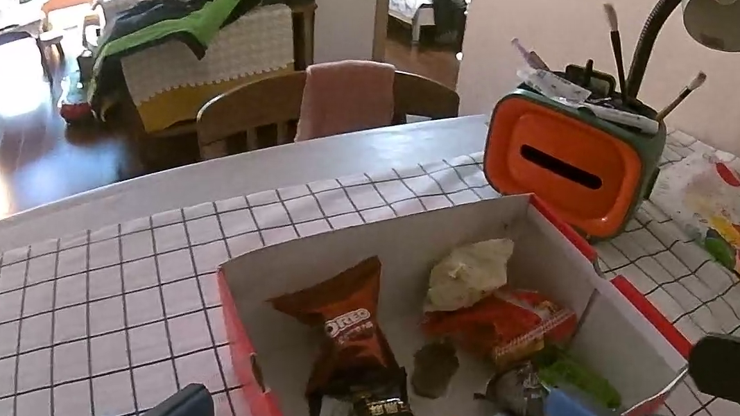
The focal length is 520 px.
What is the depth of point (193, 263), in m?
0.515
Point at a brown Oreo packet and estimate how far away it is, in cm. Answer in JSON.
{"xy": [349, 326], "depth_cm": 37.7}
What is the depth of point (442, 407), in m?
0.405
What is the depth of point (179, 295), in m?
0.481
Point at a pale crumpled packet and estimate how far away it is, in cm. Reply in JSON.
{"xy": [467, 274], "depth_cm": 41.6}
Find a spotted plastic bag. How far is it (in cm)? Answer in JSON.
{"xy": [734, 226], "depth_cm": 61.2}
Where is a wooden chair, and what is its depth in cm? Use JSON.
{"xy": [262, 115], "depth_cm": 84.0}
